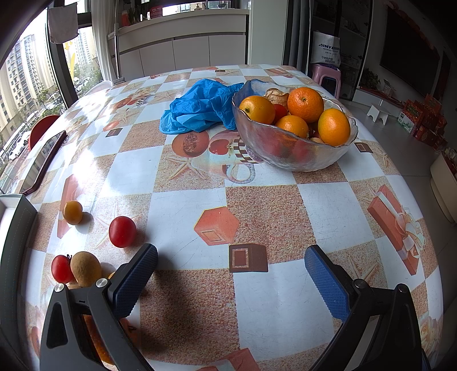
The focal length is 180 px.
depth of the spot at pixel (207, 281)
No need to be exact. 10cm
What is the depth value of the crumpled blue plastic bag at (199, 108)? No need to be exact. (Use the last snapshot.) 18cm
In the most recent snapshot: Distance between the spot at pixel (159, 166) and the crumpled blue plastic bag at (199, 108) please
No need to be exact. 8cm
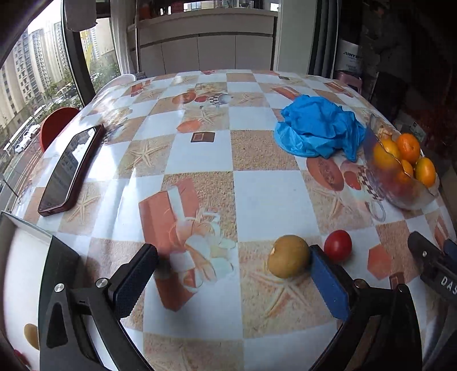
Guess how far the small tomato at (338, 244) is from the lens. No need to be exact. 10cm
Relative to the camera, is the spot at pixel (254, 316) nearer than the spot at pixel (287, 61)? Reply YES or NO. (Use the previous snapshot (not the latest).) YES
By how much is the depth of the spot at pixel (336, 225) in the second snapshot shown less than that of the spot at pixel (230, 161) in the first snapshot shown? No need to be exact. 4cm
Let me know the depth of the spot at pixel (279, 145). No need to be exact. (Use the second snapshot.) 18cm
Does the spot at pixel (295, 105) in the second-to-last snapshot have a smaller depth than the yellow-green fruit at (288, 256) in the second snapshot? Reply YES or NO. NO
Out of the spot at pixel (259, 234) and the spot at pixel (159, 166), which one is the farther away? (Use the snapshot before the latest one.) The spot at pixel (159, 166)
